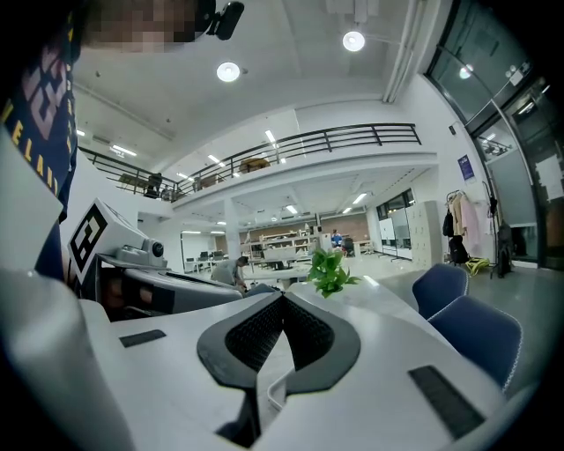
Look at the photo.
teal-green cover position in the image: Not in frame
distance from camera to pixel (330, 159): 252 centimetres
